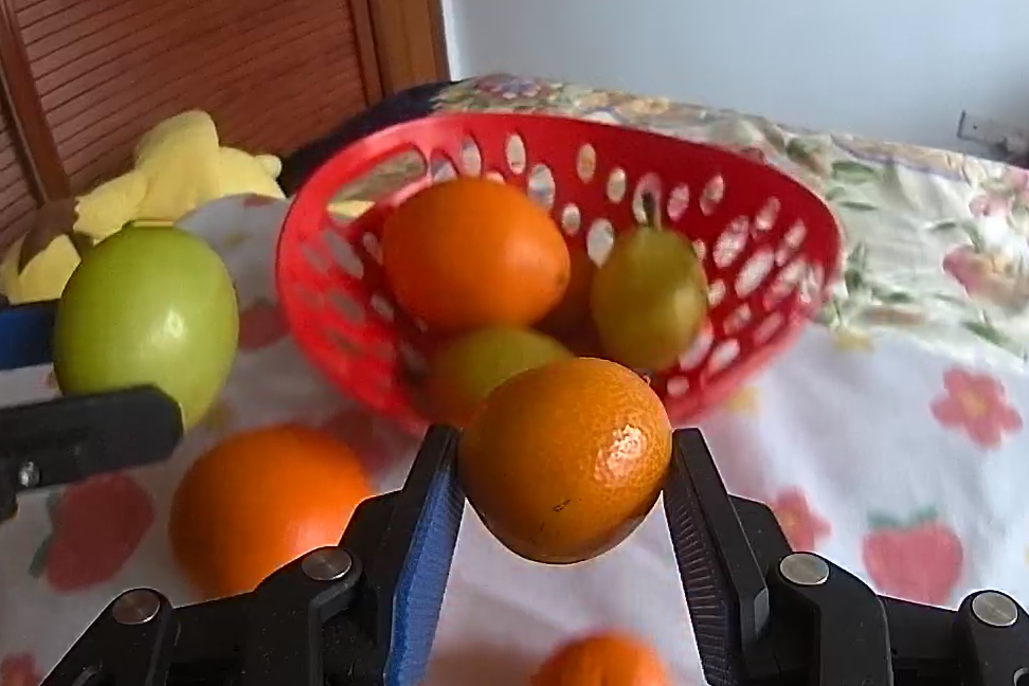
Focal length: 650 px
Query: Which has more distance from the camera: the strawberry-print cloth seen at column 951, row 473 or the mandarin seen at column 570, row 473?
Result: The strawberry-print cloth is the more distant one.
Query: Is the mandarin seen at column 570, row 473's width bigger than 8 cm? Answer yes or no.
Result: no
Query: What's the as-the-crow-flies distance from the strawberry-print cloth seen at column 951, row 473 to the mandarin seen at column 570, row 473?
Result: Around 25.3 cm.
